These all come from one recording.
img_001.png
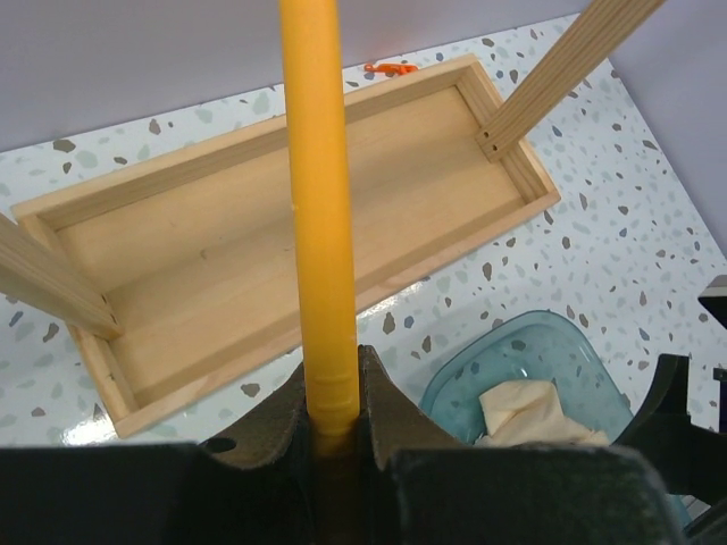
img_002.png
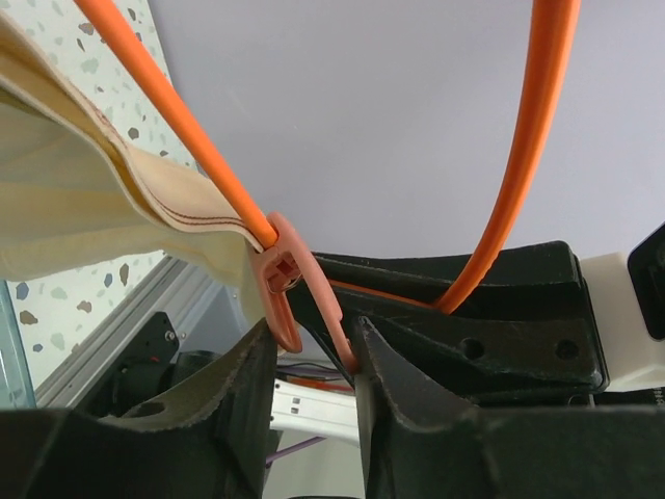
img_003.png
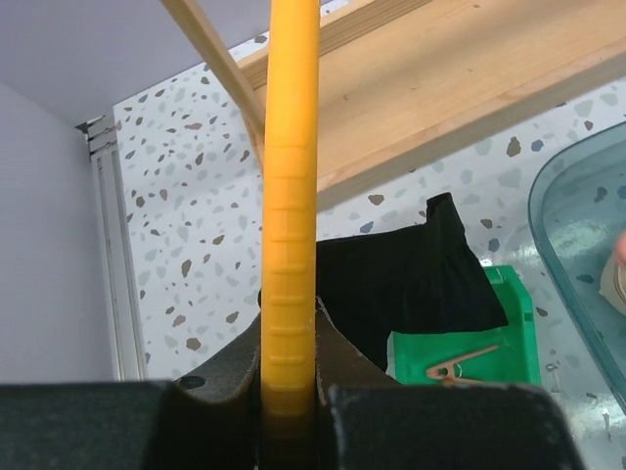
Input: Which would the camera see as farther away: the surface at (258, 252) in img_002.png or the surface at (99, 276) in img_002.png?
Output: the surface at (99, 276) in img_002.png
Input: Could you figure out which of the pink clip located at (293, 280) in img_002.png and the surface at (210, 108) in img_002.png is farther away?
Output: the surface at (210, 108) in img_002.png
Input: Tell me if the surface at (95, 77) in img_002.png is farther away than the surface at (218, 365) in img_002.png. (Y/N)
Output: Y
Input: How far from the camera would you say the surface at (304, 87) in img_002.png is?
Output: about 54.1 cm
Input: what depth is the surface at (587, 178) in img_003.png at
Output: about 42.1 cm
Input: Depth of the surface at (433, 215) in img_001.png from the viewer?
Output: about 57.7 cm
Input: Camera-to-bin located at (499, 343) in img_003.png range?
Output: about 38.9 cm
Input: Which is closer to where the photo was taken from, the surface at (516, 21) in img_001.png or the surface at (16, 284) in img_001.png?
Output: the surface at (16, 284) in img_001.png
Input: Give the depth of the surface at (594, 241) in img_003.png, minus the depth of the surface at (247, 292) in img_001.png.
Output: -8.5 cm
